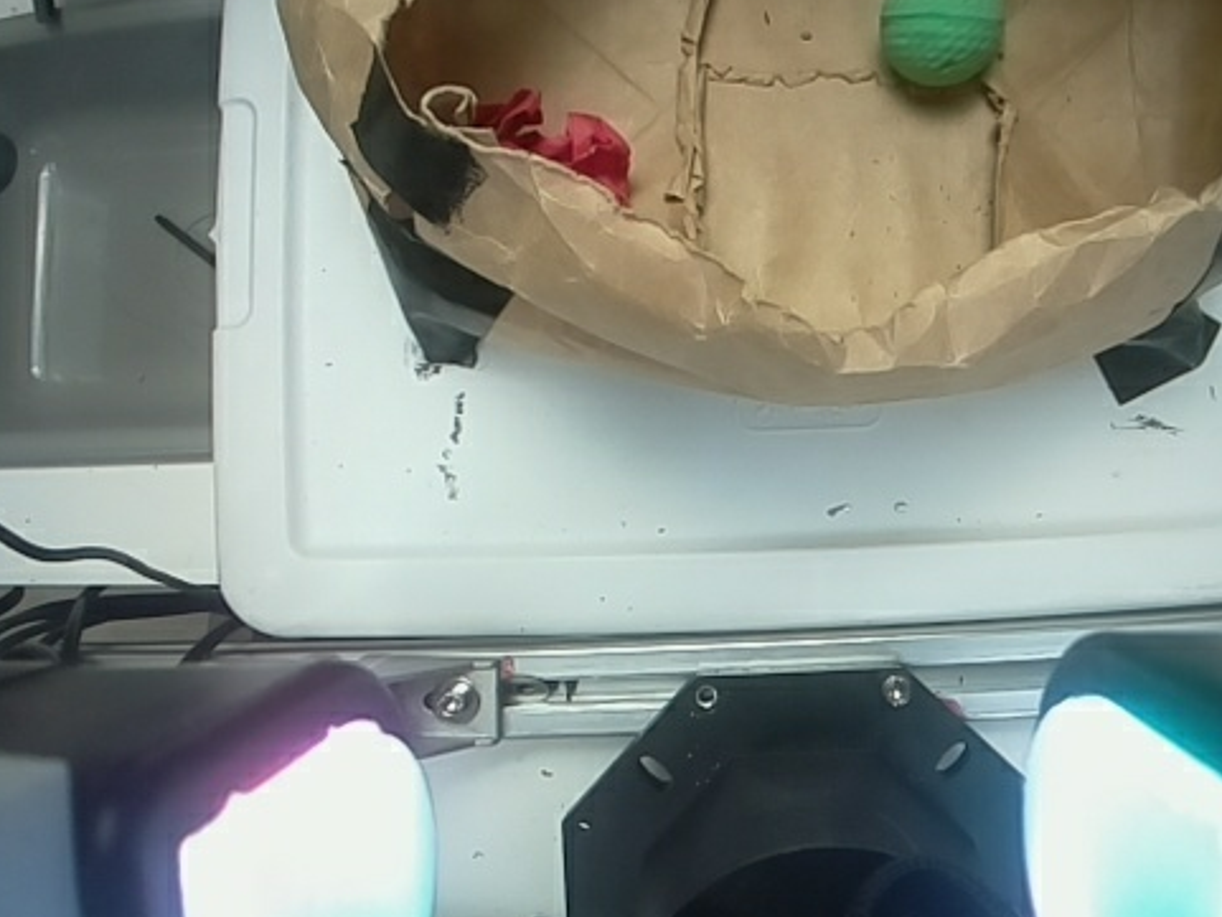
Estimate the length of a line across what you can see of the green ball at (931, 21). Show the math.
Real size ~ 3.9 cm
Edge pixels: (880, 21), (1002, 21)
Size in the image = 1002 - 880 = 122 px
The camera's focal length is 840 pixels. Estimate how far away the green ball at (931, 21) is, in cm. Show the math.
Distance from the camera = focal length * real size / size in the image = 840 * 3.9 / 122 = 26.9 cm
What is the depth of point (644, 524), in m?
0.281
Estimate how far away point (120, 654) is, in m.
0.287
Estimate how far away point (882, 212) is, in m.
0.286
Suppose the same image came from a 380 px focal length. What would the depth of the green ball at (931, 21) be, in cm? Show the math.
Distance from the camera = focal length * real size / size in the image = 380 * 3.9 / 122 = 12.1 cm
